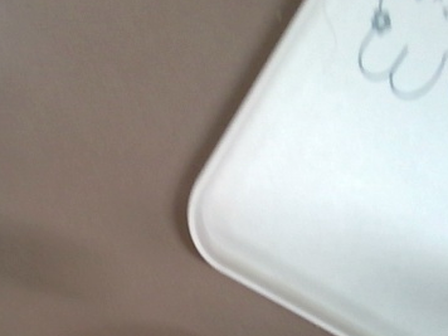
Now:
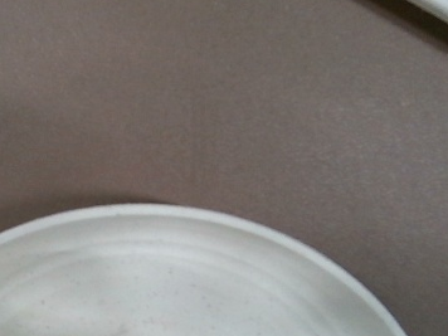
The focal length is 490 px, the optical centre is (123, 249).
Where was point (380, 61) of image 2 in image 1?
[281, 326]
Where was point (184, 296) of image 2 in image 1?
out of view
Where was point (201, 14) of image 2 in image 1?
[183, 299]
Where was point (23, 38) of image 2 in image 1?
[81, 307]
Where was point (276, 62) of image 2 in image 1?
[223, 324]
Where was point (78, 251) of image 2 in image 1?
out of view
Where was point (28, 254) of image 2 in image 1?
out of view
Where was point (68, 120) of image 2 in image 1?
out of view
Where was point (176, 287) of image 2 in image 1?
out of view
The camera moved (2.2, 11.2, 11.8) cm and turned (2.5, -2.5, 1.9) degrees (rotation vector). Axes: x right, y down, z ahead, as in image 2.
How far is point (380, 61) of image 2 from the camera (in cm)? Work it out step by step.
Same point in image 1: (281, 326)
Lens distortion: small
With the camera's turn undone = (281, 326) rotated by (-2.5, 2.5, -1.9) degrees = (309, 344)
Disparity in y = 344 − 61 = 283 px
Pixels from centre = 344 − 249 = 95 px
Depth = (focal length × move down − pixels from centre × move ahead) / disparity = (490 × 11.2 − 95 × 11.8) / 283 = (5488 − 1121) / 283 = 4367 / 283 = 15.4 cm
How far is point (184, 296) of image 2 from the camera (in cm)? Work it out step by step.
Same point in image 1: out of view, so can't triangulate
Estimated depth ≈ 16.4 cm
